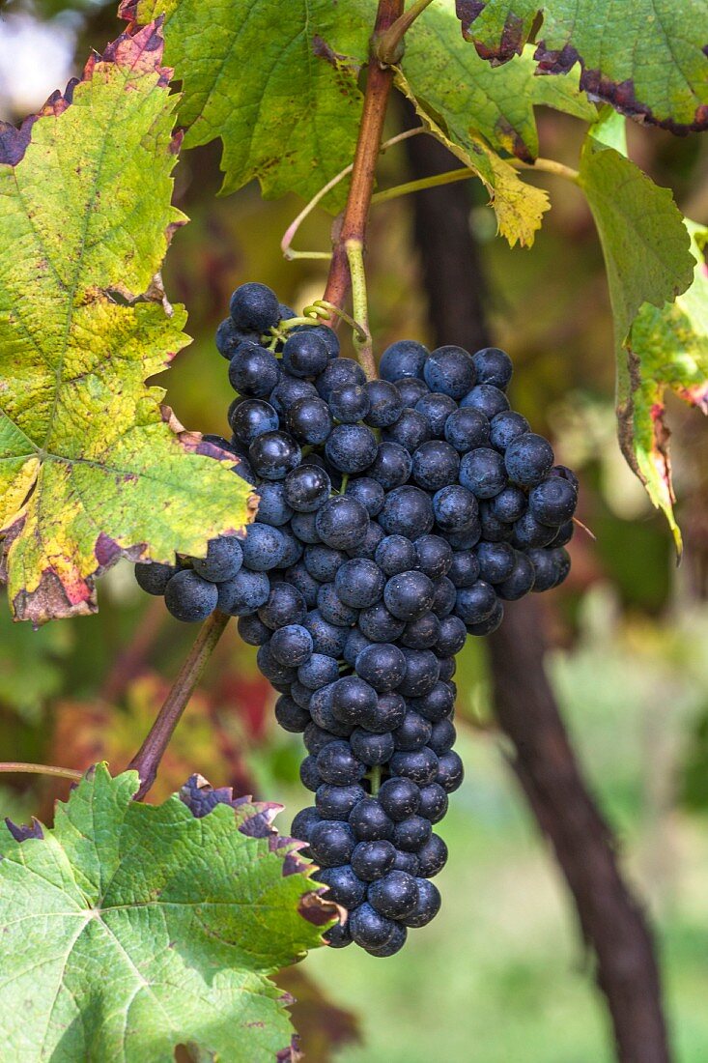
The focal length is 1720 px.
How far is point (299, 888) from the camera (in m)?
0.427
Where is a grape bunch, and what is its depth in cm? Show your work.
Position in the image: (370, 582)
Edge pixels: (333, 331), (381, 954)
Span in pixels = √((381 - 333)² + (954 - 331)²) = 625 px
Physical span ≈ 16.3 cm
Depth = focal length × physical span / span in pixels = 1720 × 16.3 / 625 = 44.9 cm
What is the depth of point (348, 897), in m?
0.437
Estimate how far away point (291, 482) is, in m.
0.440
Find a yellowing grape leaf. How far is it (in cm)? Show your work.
Position in the image: (642, 304)
Edge pixels: (613, 131), (677, 546)
Span in pixels = √((677 - 613)² + (546 - 131)²) = 420 px
Physical span ≈ 12.6 cm
Depth = focal length × physical span / span in pixels = 1720 × 12.6 / 420 = 51.6 cm
